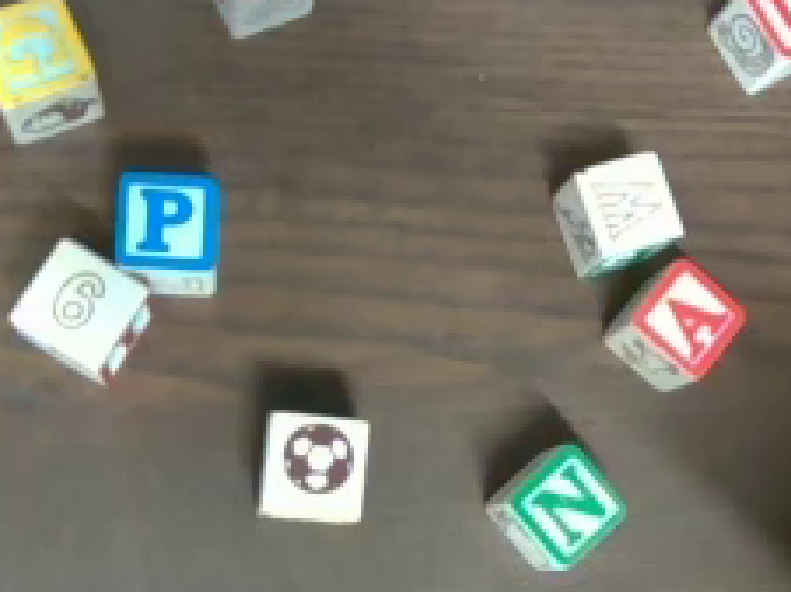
For the block @ (x=29, y=50) to get to the red-lettered cube @ (x=677, y=331), it must be dragged across the image to the right.
The red-lettered cube @ (x=677, y=331) is the target; the vertical direction the block @ (x=29, y=50) needs to travel in the image is down.
